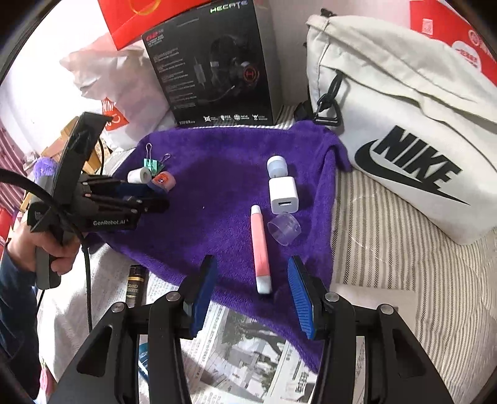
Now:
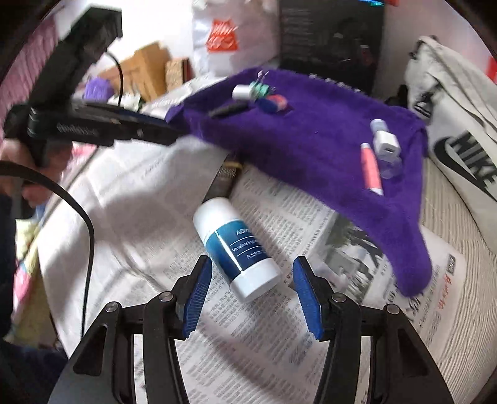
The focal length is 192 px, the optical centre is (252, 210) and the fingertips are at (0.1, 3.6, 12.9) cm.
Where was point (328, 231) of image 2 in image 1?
[221, 330]
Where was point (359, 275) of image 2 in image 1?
[261, 365]
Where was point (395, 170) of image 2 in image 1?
[299, 224]
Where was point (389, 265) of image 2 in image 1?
[294, 349]
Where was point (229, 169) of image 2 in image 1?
[133, 284]
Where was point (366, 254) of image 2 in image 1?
[264, 345]
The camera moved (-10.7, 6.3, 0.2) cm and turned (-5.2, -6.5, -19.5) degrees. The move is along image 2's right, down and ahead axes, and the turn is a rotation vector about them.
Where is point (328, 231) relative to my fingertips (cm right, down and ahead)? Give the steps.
Same point in image 1: (221, 330)
Lens distortion: too large to triangulate
Estimated depth ≈ 15.5 cm
Right of the camera ≈ 6.5 cm
Down from the camera ≈ 1.7 cm
From the fingertips = (right, down, depth) - fingertips = (6.5, 1.7, 15.5) - (0.1, 3.6, 12.9) = (6.4, -1.9, 2.6) cm
Would the fingertips close on that exact spot? no
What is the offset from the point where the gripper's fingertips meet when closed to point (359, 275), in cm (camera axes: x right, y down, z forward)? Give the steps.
Same point in image 1: (261, 365)
Lens distortion: too large to triangulate
Estimated depth ≈ 13.1 cm
Right of the camera ≈ 8.7 cm
Down from the camera ≈ 5.2 cm
From the fingertips = (right, down, depth) - fingertips = (8.7, 5.2, 13.1) - (0.1, 3.6, 12.9) = (8.6, 1.6, 0.2) cm
Would the fingertips close on that exact spot? no
